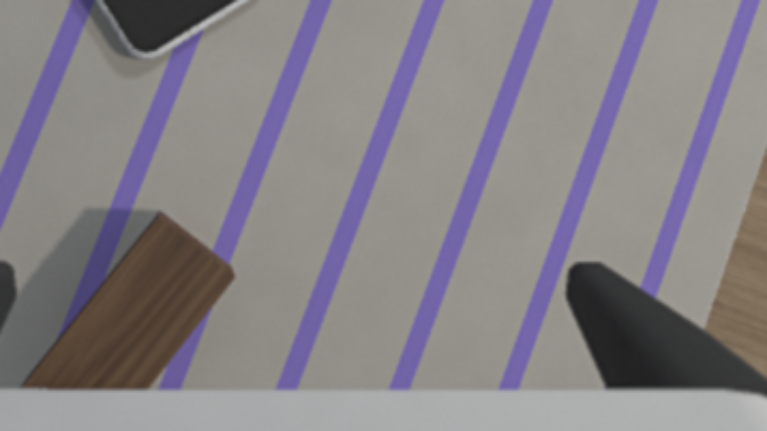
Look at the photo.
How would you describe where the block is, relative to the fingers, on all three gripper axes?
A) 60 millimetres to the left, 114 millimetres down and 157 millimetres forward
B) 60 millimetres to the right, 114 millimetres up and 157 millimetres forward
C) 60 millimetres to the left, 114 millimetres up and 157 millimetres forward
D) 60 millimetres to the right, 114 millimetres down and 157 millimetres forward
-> A)
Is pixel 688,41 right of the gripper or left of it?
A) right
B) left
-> A)
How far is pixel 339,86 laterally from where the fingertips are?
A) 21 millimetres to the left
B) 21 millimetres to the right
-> B)
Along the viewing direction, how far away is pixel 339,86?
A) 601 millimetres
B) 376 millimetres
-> B)
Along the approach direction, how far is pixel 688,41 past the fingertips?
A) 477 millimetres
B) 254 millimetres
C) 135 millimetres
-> B)
